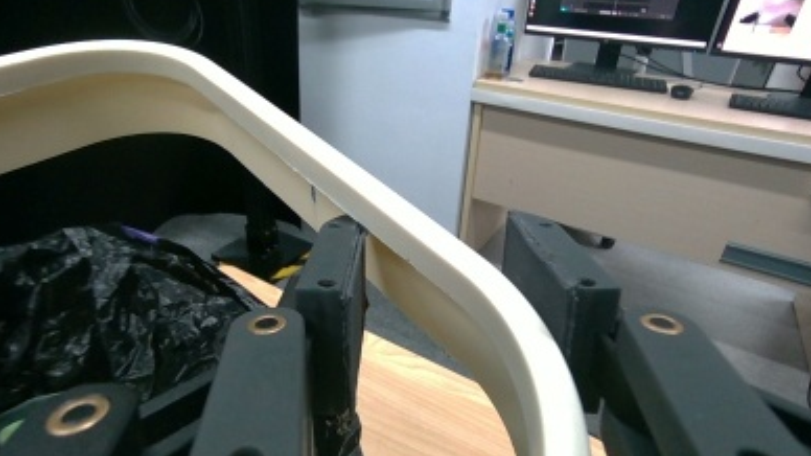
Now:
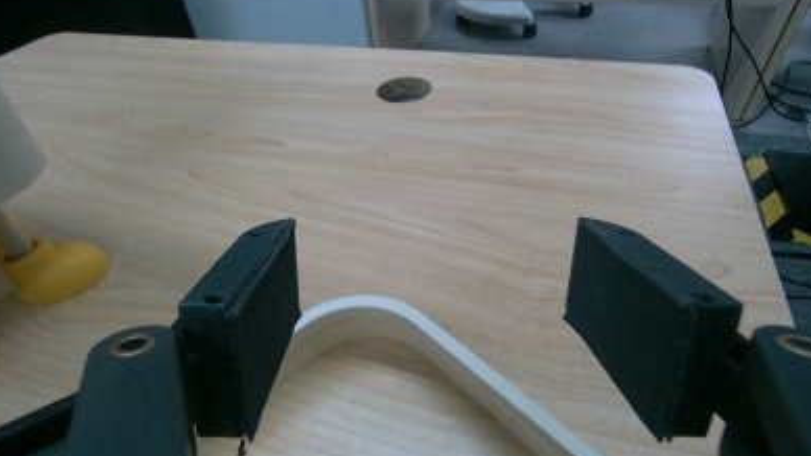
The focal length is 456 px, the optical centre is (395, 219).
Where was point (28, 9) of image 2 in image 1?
[180, 153]
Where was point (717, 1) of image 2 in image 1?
[808, 291]
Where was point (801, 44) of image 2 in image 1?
out of view
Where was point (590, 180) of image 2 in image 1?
out of view
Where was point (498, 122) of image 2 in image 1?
out of view
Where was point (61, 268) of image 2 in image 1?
out of view
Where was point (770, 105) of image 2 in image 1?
out of view
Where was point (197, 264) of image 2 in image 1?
out of view
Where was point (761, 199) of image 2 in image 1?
out of view
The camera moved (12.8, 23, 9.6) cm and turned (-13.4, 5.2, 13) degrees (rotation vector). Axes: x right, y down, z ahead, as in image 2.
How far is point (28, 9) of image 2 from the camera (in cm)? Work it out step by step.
Match in image 1: (180, 153)
Lens distortion: small
Corrected for the turn = (180, 153) rotated by (13.4, -5.2, -13) degrees = (91, 95)
Shift in y = 95 - 9 = 86 px
Pixels from centre = 95 - 219 = -124 px
Depth = (focal length * move down - pixels from centre * move ahead) / shift = (456 * 23 - (-124) * 9.6) / 86 = (10488 - (-1190.4)) / 86 = 11678.4 / 86 = 135.8 cm
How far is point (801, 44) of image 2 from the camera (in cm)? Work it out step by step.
Match in image 1: out of view, so can't triangulate
Depth ≈ 162.2 cm
